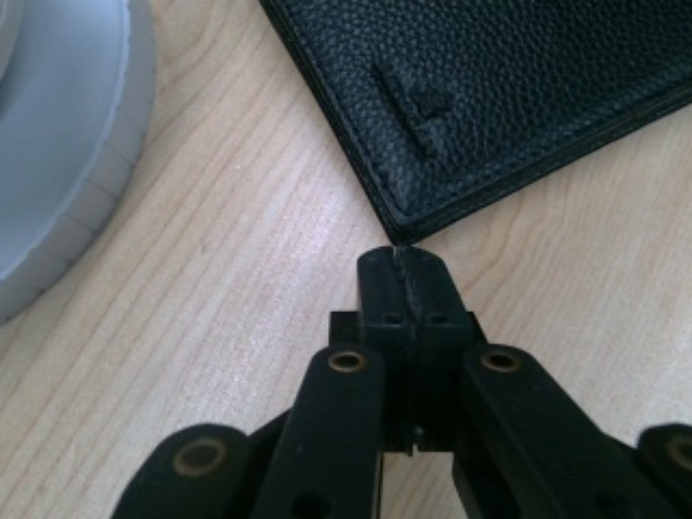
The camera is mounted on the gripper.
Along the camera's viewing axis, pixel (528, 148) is 0.12 meters out.
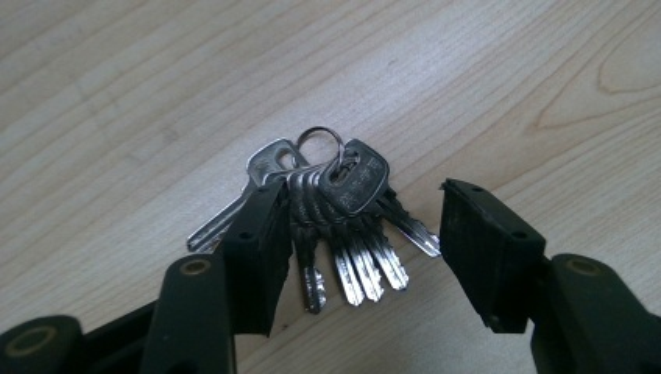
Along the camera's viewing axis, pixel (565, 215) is 0.12 meters out.
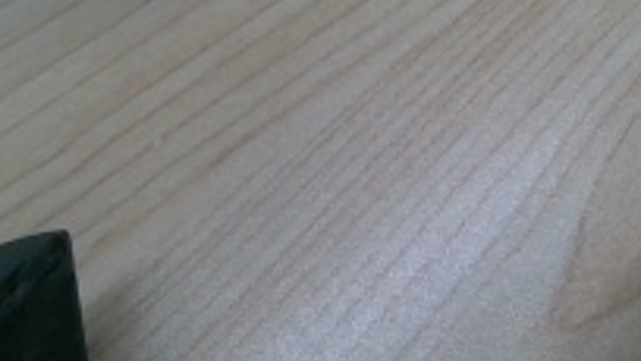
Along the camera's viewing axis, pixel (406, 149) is 0.11 meters out.
